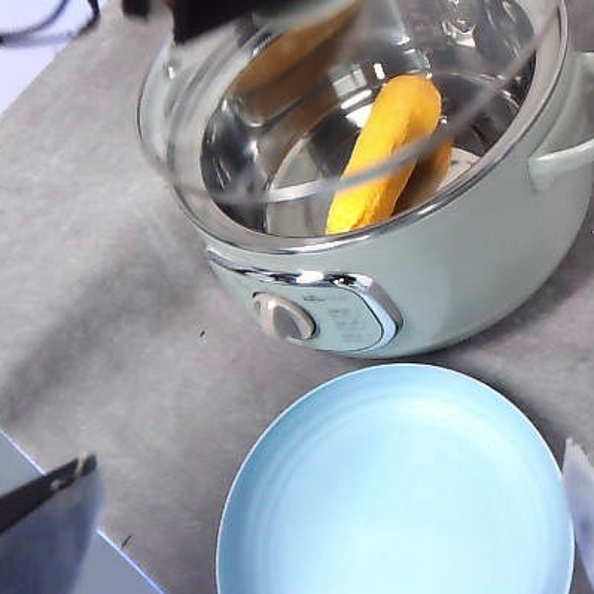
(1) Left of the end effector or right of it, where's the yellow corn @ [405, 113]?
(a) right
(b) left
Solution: (a) right
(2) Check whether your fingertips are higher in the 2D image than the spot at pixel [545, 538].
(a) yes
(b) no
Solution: (a) yes
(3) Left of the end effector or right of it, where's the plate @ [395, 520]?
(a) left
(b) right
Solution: (b) right
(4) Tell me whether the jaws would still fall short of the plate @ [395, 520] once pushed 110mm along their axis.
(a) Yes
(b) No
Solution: (a) Yes
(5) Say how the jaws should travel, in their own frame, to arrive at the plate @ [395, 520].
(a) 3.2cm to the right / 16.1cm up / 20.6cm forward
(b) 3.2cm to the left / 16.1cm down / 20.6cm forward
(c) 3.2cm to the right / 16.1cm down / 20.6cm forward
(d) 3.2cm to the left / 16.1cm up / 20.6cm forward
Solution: (c) 3.2cm to the right / 16.1cm down / 20.6cm forward
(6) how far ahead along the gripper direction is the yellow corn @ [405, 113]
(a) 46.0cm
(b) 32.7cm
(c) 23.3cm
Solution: (b) 32.7cm
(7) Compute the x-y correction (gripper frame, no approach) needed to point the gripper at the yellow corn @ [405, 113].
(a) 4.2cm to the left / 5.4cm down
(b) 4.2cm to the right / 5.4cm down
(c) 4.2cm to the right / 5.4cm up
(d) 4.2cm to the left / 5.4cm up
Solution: (c) 4.2cm to the right / 5.4cm up
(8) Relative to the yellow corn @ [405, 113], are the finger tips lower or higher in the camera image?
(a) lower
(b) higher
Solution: (a) lower
